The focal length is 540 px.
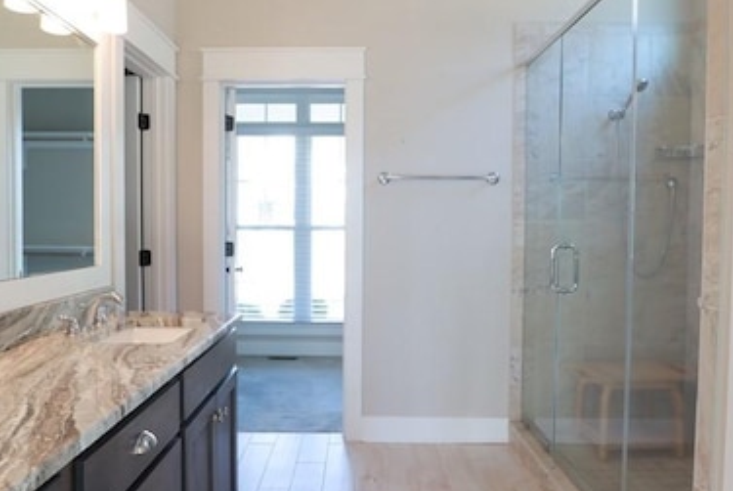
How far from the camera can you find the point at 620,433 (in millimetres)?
2367

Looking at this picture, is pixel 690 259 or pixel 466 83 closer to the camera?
pixel 690 259

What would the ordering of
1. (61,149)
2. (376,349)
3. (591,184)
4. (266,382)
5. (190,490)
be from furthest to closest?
1. (266,382)
2. (376,349)
3. (591,184)
4. (61,149)
5. (190,490)

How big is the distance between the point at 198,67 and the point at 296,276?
99.0 inches

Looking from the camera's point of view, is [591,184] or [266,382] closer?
[591,184]

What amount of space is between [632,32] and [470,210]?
1179 mm

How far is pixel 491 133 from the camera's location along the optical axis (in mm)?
3132

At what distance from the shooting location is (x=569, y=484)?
97.2 inches

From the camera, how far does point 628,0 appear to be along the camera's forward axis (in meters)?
2.30

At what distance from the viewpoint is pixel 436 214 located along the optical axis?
3131mm

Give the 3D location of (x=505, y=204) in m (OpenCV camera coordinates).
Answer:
(0.78, -0.23, 3.14)

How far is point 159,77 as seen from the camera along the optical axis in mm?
2842

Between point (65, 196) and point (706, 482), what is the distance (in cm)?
218

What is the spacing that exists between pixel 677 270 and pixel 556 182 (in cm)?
77

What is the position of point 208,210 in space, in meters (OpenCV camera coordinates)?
(-0.90, -0.20, 3.04)

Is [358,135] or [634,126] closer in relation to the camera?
[634,126]

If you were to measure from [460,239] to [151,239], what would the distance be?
1.70 meters

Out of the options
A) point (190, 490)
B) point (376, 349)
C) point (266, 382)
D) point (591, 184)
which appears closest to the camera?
point (190, 490)

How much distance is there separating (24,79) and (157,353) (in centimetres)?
100

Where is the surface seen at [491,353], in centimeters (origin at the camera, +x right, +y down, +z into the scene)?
(71, 62, 317)

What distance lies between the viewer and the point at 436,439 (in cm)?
314

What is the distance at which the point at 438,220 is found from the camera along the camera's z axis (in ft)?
10.3

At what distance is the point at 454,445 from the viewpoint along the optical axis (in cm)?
312
